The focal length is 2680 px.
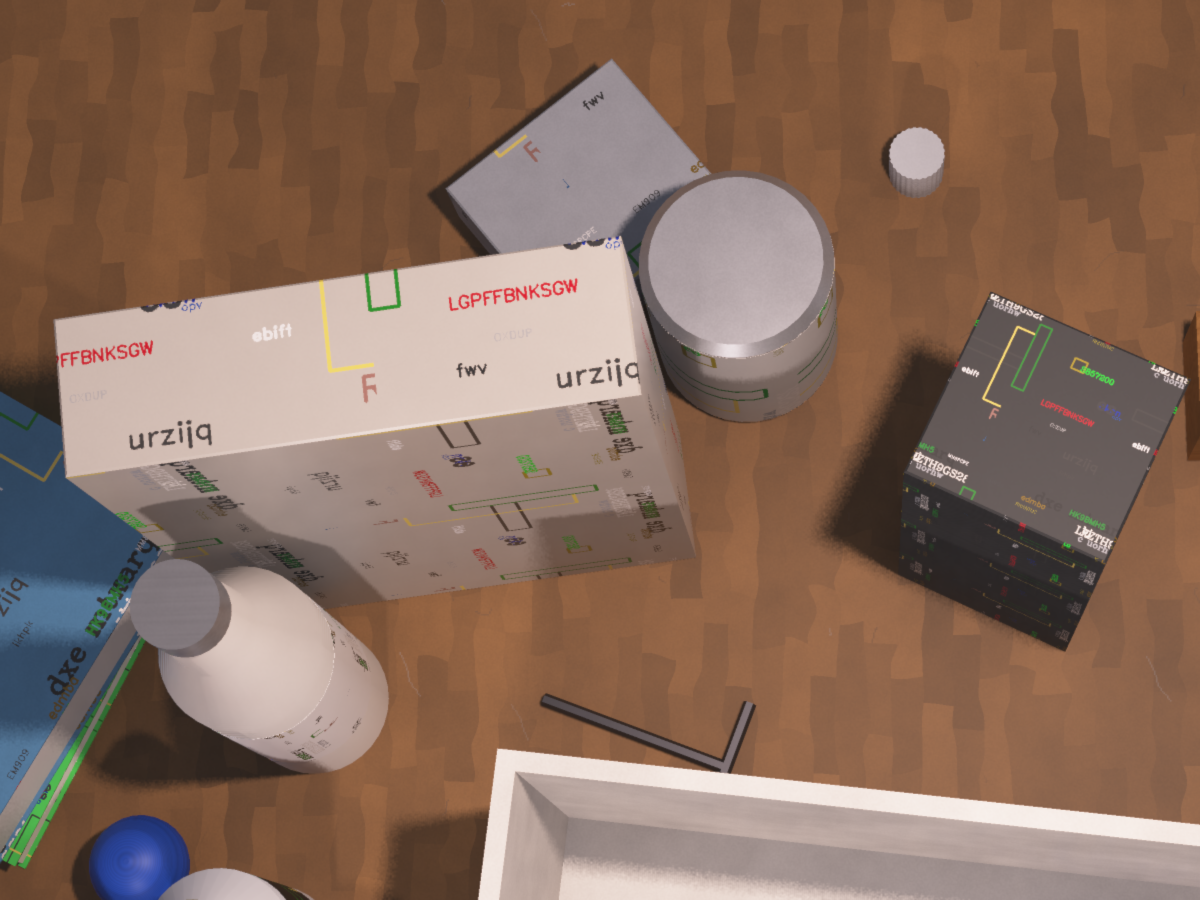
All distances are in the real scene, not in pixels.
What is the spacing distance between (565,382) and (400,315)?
0.057 metres

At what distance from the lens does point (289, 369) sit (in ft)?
2.781

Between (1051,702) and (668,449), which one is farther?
(1051,702)

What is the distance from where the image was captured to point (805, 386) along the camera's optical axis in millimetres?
1082

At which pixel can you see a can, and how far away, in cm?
(741, 294), 100.6 cm

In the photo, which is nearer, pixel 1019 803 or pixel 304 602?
pixel 304 602

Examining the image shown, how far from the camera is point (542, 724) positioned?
3.570 ft

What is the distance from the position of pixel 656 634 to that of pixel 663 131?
0.206 m

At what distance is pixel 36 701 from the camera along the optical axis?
3.484 feet

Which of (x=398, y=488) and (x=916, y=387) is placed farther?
(x=916, y=387)

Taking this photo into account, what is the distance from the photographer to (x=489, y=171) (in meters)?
1.103

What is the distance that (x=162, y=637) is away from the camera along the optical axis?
0.873 m

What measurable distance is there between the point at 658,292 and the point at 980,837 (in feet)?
0.769

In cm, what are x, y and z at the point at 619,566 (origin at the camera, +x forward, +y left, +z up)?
(109.6, -0.8, -4.8)

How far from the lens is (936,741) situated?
42.16 inches

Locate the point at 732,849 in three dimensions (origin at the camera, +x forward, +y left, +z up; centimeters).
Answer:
(106.6, -5.3, -15.9)

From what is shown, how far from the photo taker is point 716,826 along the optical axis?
1.035m

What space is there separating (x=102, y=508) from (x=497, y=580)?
0.162 m

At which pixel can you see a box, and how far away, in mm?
[1031,468], 898 mm
